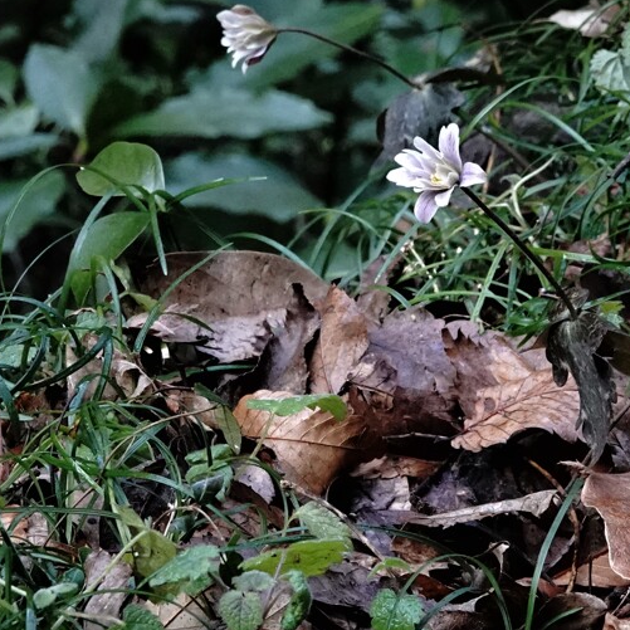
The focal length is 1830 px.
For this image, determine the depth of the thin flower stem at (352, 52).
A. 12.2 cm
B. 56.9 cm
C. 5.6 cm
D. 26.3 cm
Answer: B
